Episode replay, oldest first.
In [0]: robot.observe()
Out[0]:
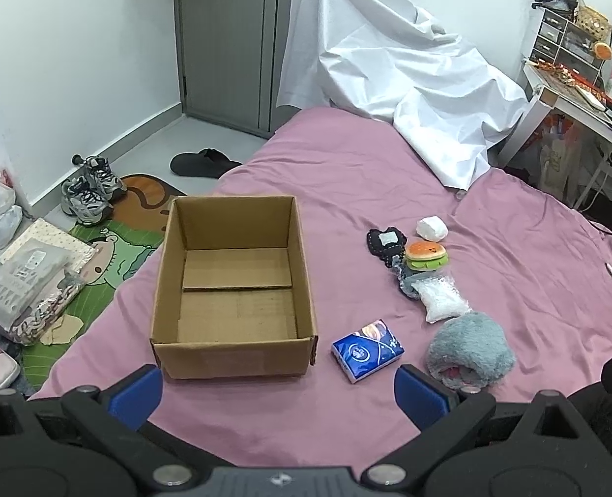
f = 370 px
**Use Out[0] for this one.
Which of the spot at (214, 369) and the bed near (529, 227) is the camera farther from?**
the bed near (529, 227)

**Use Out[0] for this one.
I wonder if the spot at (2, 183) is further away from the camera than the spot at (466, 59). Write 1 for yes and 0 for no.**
1

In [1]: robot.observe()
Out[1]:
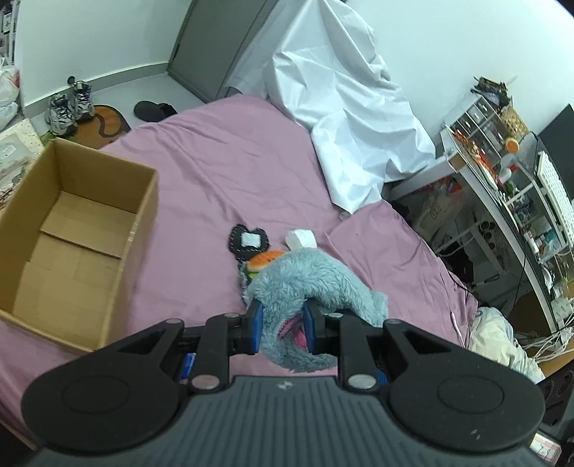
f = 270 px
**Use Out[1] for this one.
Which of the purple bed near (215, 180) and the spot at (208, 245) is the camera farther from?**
the purple bed near (215, 180)

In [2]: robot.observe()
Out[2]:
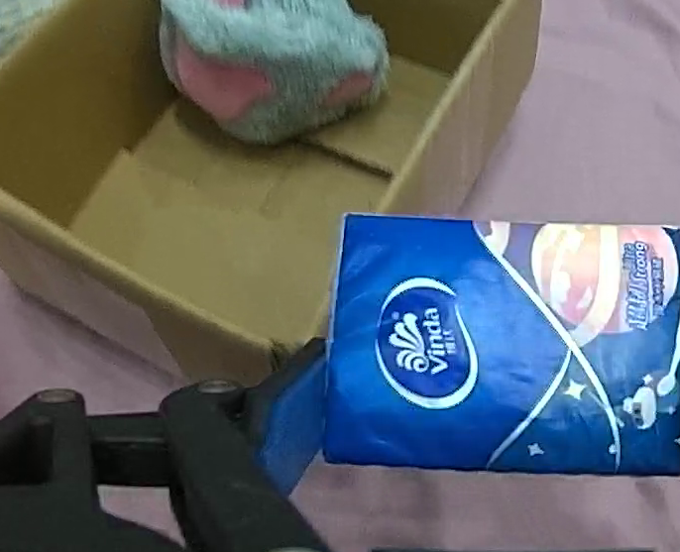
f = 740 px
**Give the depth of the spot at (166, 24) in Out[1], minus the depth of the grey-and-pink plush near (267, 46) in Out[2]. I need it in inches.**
27.3 in

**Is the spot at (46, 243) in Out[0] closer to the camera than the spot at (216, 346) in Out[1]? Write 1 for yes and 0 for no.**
0

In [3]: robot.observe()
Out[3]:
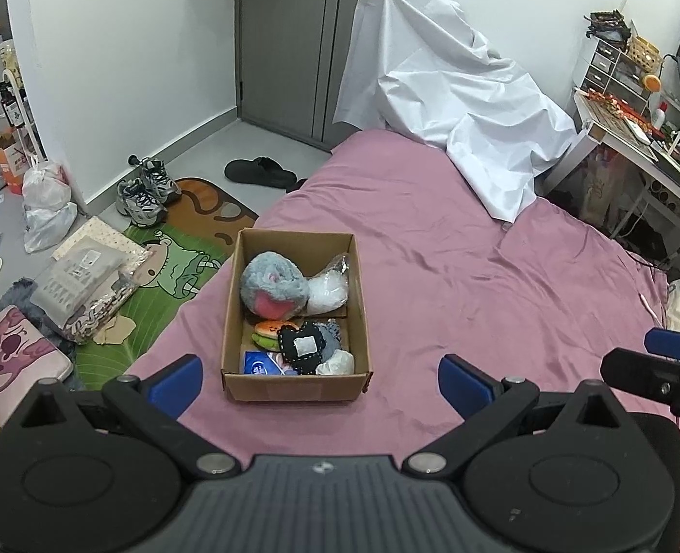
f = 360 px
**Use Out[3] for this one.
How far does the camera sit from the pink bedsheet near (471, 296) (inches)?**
20.9 in

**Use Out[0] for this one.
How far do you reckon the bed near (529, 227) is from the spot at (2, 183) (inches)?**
59.6 in

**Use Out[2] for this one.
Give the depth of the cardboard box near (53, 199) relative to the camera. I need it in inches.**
11.4 in

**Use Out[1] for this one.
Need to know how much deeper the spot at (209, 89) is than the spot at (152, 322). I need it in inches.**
37.9 in

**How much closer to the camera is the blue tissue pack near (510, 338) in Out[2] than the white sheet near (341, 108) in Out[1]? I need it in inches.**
21.2 in

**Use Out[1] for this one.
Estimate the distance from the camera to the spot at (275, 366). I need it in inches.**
11.6 in

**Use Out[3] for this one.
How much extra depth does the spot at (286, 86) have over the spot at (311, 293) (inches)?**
37.6 in

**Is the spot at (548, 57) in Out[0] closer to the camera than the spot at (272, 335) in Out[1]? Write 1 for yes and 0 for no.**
0

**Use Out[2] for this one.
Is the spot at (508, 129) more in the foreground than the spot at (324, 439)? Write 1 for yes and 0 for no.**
0

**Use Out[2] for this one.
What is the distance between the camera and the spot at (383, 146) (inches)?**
12.5 in

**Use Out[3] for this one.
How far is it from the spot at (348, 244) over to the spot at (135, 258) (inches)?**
33.6 in

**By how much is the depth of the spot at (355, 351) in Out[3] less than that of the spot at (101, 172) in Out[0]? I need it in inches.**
28.2 in

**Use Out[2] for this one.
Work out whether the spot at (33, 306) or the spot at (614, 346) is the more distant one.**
the spot at (33, 306)

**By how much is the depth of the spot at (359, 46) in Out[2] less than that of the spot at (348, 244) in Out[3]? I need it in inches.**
7.1 in

